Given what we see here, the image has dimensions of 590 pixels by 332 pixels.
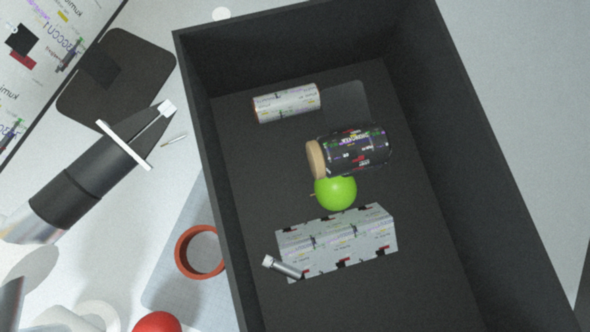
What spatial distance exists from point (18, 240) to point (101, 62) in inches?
15.15

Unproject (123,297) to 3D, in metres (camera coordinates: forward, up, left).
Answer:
(0.614, -0.236, 0.308)

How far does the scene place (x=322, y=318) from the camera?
0.614m

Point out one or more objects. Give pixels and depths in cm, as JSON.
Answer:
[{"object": "battery", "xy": [282, 267], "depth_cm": 54.9}, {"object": "jar", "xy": [348, 151], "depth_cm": 49.7}, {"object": "box", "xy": [338, 240], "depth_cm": 56.4}]

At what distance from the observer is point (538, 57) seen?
76.3 centimetres

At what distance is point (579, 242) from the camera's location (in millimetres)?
665

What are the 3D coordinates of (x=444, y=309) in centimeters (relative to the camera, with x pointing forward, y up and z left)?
(62.4, -26.1, -27.3)

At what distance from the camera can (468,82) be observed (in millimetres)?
496

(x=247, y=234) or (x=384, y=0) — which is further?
(x=247, y=234)

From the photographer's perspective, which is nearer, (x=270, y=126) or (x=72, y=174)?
(x=72, y=174)

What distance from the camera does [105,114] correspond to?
686 millimetres

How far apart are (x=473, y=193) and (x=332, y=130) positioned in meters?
0.247

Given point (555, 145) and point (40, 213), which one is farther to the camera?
point (555, 145)

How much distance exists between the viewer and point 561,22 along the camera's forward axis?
2.584 ft

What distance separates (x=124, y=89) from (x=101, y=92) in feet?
0.155

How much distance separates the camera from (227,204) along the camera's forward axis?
538mm

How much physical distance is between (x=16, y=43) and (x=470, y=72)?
0.817m

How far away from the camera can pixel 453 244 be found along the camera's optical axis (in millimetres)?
654
